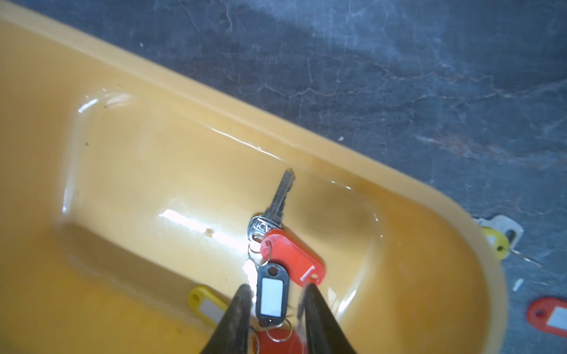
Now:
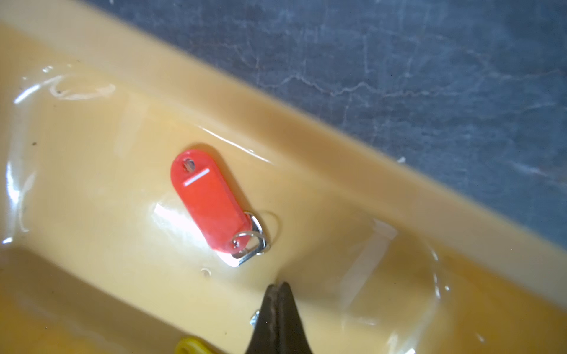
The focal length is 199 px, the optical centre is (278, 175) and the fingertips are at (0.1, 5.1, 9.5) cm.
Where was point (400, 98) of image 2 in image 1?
[335, 96]
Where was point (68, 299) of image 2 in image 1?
[106, 262]
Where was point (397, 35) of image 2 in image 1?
[328, 56]
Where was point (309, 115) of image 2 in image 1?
[276, 112]
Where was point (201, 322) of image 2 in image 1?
[207, 273]
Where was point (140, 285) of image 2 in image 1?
[160, 247]
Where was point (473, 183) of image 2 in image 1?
[391, 151]
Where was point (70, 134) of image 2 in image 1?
[112, 137]
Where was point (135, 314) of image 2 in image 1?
[157, 271]
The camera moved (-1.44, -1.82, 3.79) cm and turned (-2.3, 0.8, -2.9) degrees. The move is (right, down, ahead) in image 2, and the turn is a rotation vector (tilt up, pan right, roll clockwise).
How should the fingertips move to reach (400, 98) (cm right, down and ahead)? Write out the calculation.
In image 1: (335, 96)
Lens distortion: small
Without the rotation = (335, 96) rotated by (2.3, -0.8, 2.9) degrees = (337, 90)
Parallax in x = 337 − 400 = -63 px
Pixels from centre = 337 − 278 = 59 px
Depth = (focal length × move right − pixels from centre × move ahead) / parallax = (199 × (-1.44) − 59 × 3.79) / (-63) = (-286.56 − 223.61) / (-63) = -510.17 / (-63) = 8.1 cm
Right of the camera = (x − centre x) × depth / focal length = (400 − 278) × 8.1 / 199 = 5.0 cm
Down from the camera = (y − centre y) × depth / focal length = (98 − 175) × 8.1 / 199 = -3.1 cm
From the fingertips = (right, down, depth) − fingertips = (5.0, -3.1, 8.1) − (0.1, 5.1, 9.5) = (4.9, -8.2, -1.4) cm
Between the fingers? no
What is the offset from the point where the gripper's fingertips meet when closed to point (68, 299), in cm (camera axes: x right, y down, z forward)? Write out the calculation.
In image 1: (106, 262)
Lens distortion: small
Without the rotation = (106, 262) rotated by (2.3, -0.8, 2.9) degrees = (100, 245)
Parallax in y = 245 − 299 = -54 px
Pixels from centre = 245 − 175 = 70 px
Depth = (focal length × move down − pixels from centre × move ahead) / parallax = (199 × (-1.82) − 70 × 3.79) / (-54) = (-362.18 − 265.3) / (-54) = -627.48 / (-54) = 11.6 cm
Right of the camera ≈ -12.3 cm
Down from the camera ≈ 6.8 cm
From the fingertips = (right, down, depth) − fingertips = (-12.3, 6.8, 11.6) − (0.1, 5.1, 9.5) = (-12.4, 1.7, 2.1) cm
Between the fingers? no
